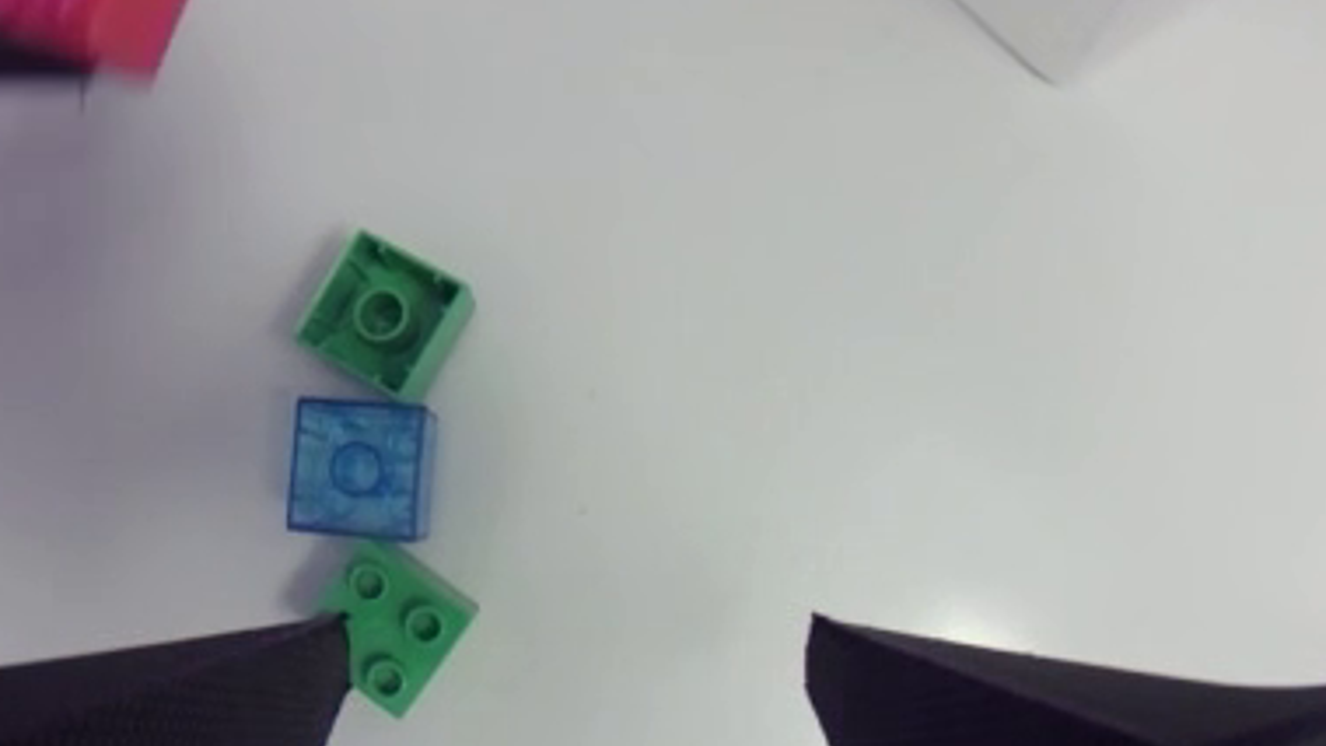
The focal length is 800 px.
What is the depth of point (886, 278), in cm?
20.9
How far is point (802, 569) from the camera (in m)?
0.201
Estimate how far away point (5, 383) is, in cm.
19.9
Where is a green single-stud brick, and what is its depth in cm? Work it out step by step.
Position in the image: (390, 313)
Opposite edges: (354, 376), (418, 260)
Size in the image = sqrt((418 - 354)**2 + (376 - 260)**2) = 132 px
Physical size ~ 3.3 cm
Depth = focal length * physical size / size in the image = 800 * 3.3 / 132 = 20.0 cm
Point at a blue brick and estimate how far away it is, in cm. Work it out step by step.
Position in the image: (358, 492)
Opposite edges: (356, 533), (366, 404)
Size in the image = sqrt((366 - 356)**2 + (533 - 404)**2) = 129 px
Physical size ~ 3.0 cm
Depth = focal length * physical size / size in the image = 800 * 3.0 / 129 = 18.6 cm
